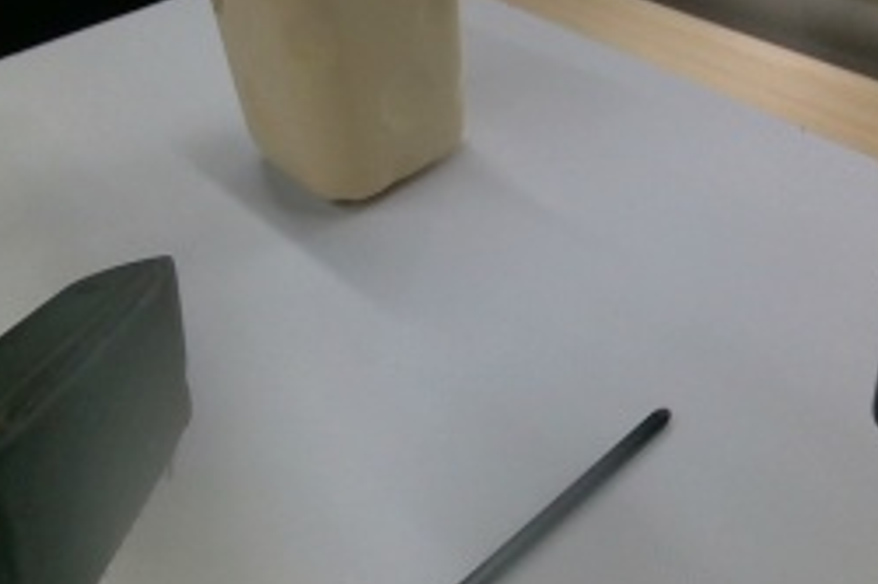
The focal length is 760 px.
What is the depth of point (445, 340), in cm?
27.5
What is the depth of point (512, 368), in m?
0.26
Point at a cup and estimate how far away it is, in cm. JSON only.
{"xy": [341, 36], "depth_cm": 27.8}
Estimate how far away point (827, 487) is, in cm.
22.3
